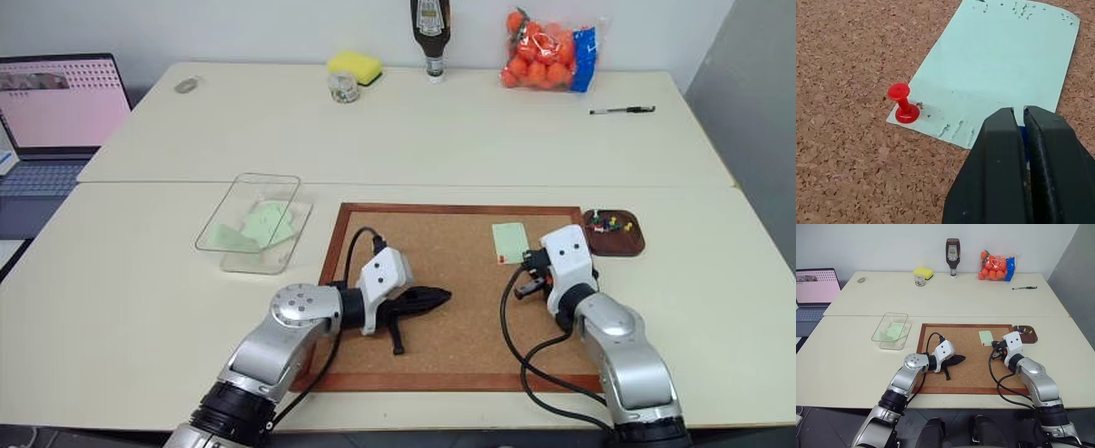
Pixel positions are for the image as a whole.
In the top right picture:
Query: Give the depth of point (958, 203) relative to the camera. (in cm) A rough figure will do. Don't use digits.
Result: Seven centimetres.
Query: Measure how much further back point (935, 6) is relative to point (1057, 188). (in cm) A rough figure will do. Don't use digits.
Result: Nine centimetres.
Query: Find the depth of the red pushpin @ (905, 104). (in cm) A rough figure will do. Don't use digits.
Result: Eleven centimetres.
